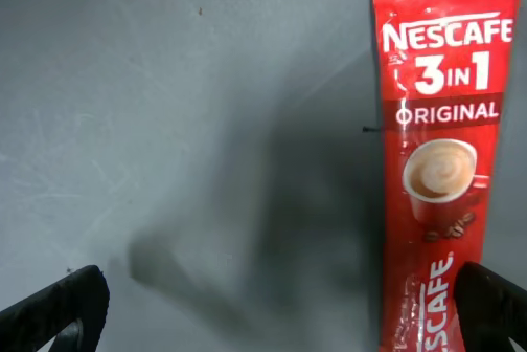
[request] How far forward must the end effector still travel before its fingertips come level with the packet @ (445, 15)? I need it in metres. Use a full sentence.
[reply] Moving straight along its axis, the tool tip reaches the level of the packet @ (445, 15) after 0.017 metres.
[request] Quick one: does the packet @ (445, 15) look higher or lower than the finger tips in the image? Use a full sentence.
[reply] The packet @ (445, 15) is higher in the image.
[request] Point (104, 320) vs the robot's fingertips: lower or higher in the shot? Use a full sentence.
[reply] In the shot, point (104, 320) appears lower than the robot's fingertips.
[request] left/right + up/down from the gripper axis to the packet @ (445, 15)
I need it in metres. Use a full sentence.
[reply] To line the gripper up with the packet @ (445, 15) in its own frame, it should move 0.039 metres to the right and 0.069 metres up.
